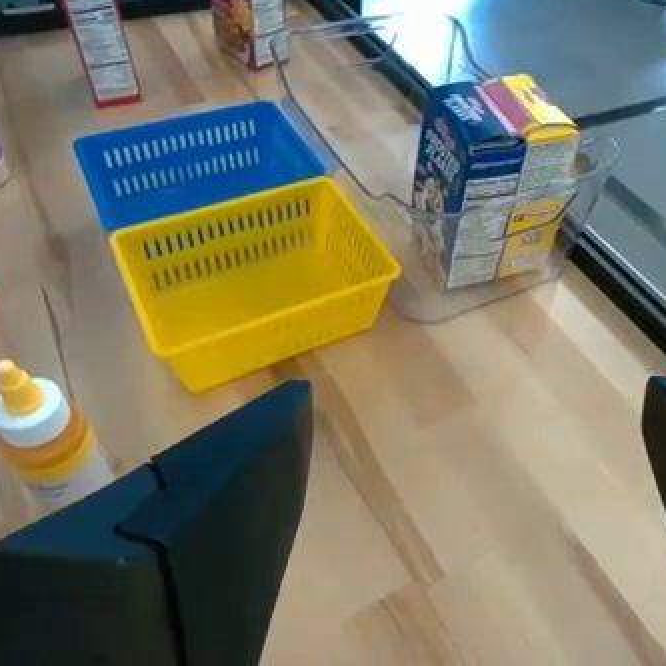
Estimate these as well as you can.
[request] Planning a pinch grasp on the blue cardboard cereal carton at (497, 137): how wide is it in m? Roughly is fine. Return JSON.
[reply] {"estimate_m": 0.11}
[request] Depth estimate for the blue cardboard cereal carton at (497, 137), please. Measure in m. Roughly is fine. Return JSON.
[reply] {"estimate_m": 0.39}
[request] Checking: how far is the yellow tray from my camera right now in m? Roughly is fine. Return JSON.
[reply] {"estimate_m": 0.47}
